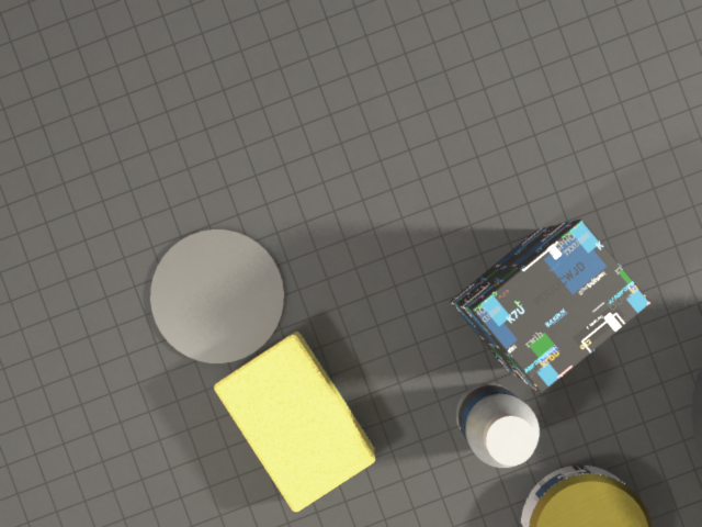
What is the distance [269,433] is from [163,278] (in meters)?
0.135

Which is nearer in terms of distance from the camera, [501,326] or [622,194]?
[501,326]

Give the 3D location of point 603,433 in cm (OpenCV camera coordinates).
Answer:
(18.1, 12.1, 61.0)

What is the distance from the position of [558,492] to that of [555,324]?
0.496 feet

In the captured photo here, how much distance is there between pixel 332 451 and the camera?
0.573m

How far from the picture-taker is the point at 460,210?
612mm

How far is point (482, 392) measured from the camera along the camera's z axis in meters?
0.575

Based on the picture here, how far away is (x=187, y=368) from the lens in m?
0.614

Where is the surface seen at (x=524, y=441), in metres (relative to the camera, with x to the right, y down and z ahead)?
(0.106, 0.108, 0.517)

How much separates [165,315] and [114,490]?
0.431 feet

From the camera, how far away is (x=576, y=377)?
2.002ft

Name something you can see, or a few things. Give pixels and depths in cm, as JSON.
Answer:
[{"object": "coaster", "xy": [217, 295], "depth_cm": 61.0}, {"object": "box", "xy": [551, 302], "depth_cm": 48.6}, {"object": "sponge", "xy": [296, 421], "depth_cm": 57.4}, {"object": "bottle", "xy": [497, 425], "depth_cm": 51.7}]

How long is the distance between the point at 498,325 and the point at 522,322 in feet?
0.046

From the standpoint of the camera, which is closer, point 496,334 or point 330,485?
point 496,334

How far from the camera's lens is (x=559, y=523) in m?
0.575

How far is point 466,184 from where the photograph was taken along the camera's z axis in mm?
612

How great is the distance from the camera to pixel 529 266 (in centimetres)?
48.6
